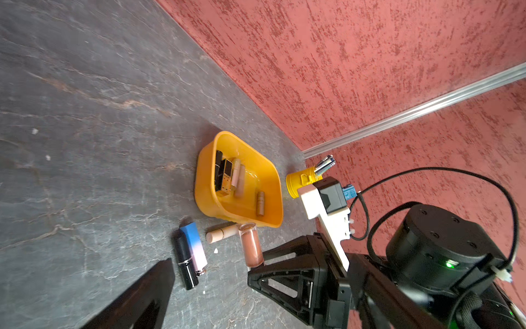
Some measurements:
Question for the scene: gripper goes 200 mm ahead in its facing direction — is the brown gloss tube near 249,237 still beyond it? Nope
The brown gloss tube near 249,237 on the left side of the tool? Yep
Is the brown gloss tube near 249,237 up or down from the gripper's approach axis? Down
